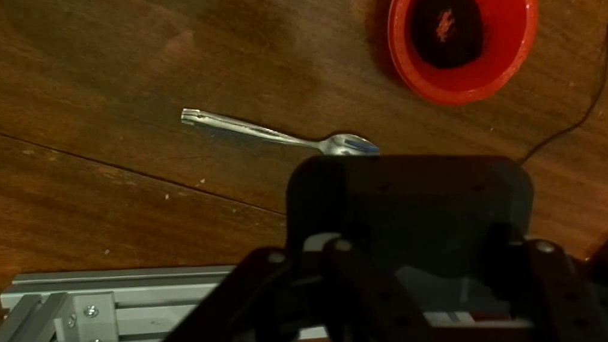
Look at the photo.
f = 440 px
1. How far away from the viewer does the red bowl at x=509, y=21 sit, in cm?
It's 43.3 cm away.
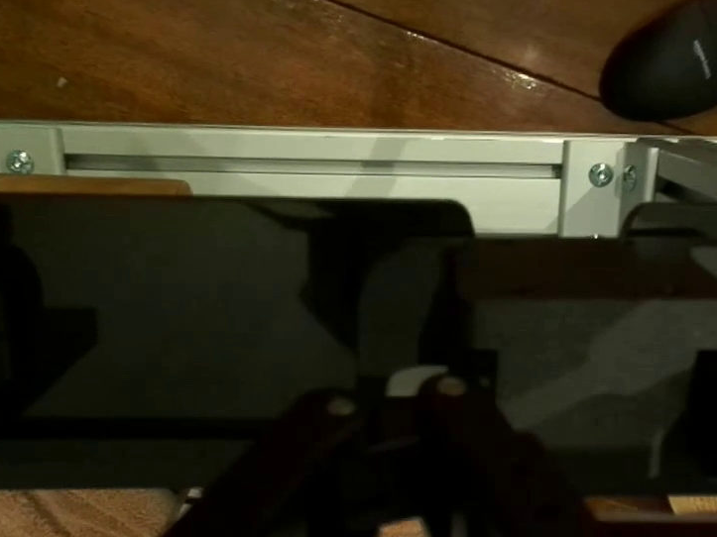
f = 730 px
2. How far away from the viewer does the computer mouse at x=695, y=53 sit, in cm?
It's 39.1 cm away.
